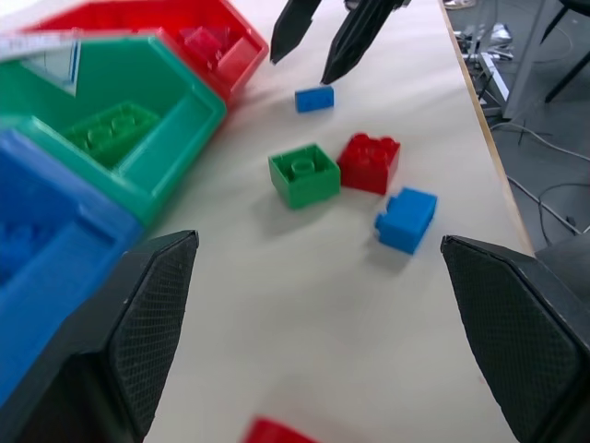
### How far does the camera sit from the spot at pixel column 466, row 90?
11 inches.

### Estimate how far from the lens the spot at pixel column 153, row 263 is.
3 inches.

### is the spot at pixel column 459, row 242 further away than 3 inches from cam
(Y/N)
Y.

### whether the spot at pixel column 300, row 83 is farther from the viewer than the spot at pixel column 79, row 274
(Y/N)
Y.

### So how far is the spot at pixel column 459, row 242 from the spot at pixel column 158, row 48?
9 inches.

### Looking at this photo, is the spot at pixel column 158, row 48 or the spot at pixel column 131, row 255 farther from where the picture was taken?
The spot at pixel column 158, row 48.

